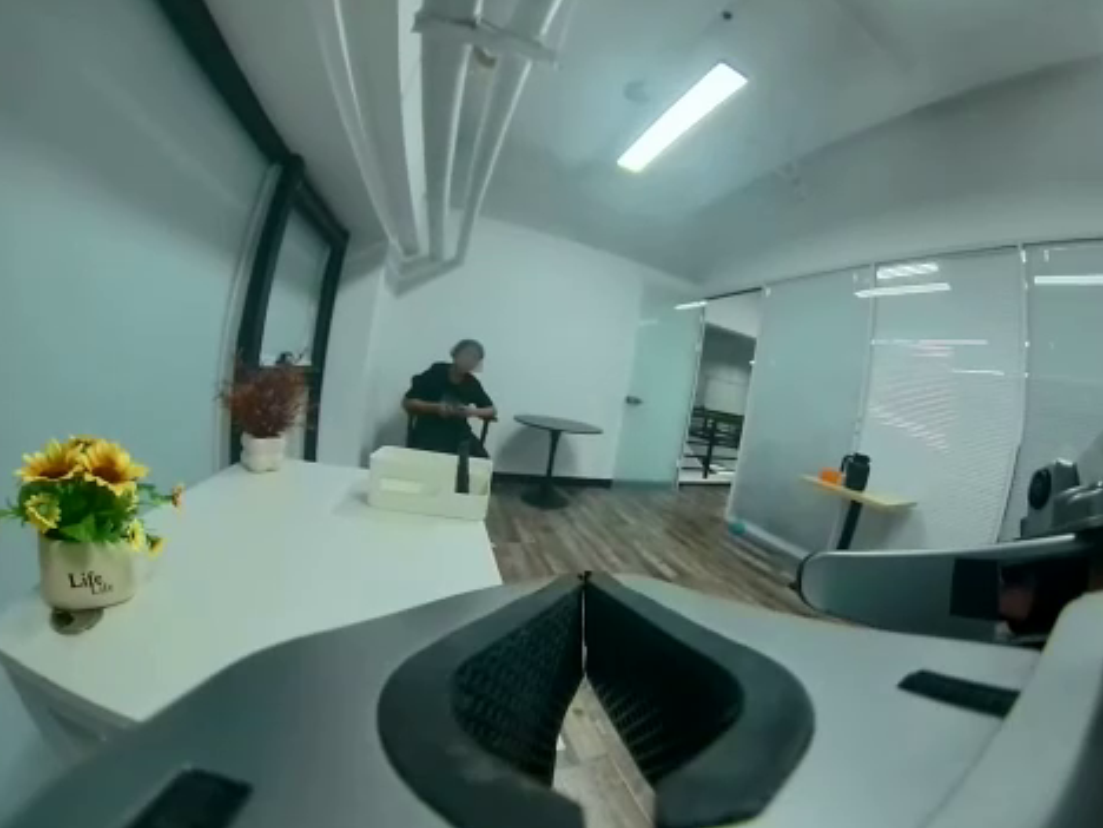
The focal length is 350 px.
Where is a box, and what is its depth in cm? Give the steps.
Position in the image: (425, 482)
Edges: (367, 476), (489, 491)
Apparent size = sqrt((489 - 367)^2 + (491 - 476)^2) = 123 px
Physical size ≈ 25.7 cm
Depth = focal length * physical size / apparent size = 350 * 25.7 / 123 = 73.1 cm
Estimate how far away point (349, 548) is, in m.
0.484
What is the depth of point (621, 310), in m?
3.815
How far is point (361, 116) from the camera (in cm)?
104.9
